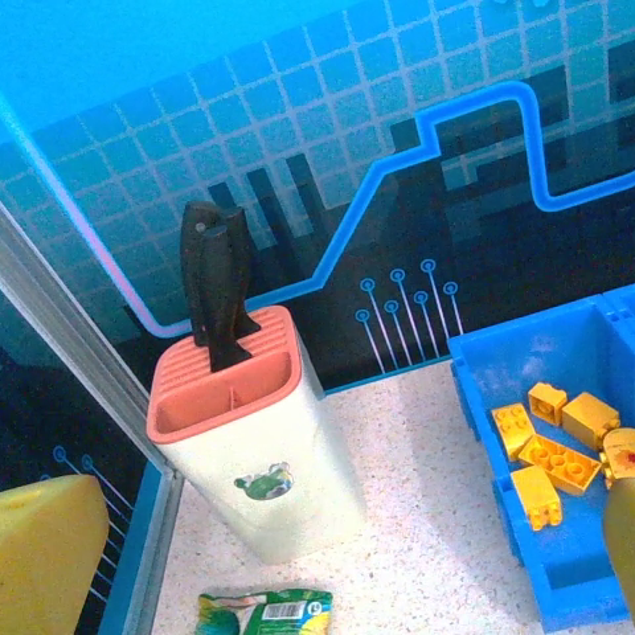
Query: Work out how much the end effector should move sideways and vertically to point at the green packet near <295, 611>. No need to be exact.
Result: 0.05 m left, 0.35 m down.
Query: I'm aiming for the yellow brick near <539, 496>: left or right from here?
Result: Right.
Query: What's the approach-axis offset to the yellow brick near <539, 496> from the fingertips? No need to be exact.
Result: 0.25 m.
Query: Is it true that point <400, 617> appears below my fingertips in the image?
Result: Yes.
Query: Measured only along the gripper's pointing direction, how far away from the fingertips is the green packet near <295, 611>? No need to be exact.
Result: 0.20 m.
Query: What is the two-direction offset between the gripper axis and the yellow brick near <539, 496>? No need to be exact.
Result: 0.16 m right, 0.26 m down.
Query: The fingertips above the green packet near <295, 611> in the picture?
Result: Yes.
